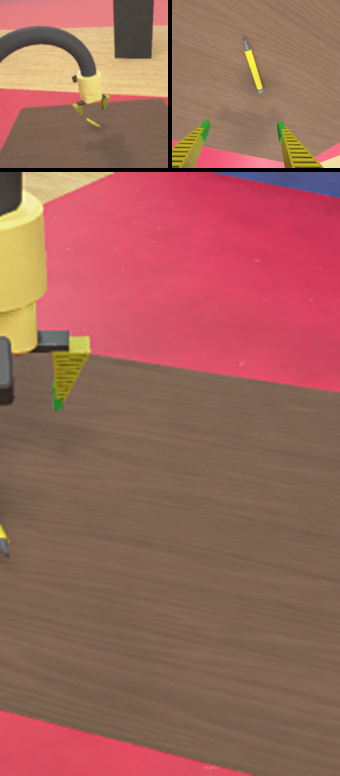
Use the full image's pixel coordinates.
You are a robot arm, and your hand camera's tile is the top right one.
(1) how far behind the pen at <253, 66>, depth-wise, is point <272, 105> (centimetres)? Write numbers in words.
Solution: five centimetres
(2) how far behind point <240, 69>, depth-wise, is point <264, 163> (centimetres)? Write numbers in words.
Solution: eighteen centimetres
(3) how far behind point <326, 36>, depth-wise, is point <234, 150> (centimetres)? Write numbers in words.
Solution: sixteen centimetres
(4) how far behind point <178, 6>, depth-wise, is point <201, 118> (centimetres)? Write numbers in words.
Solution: ten centimetres
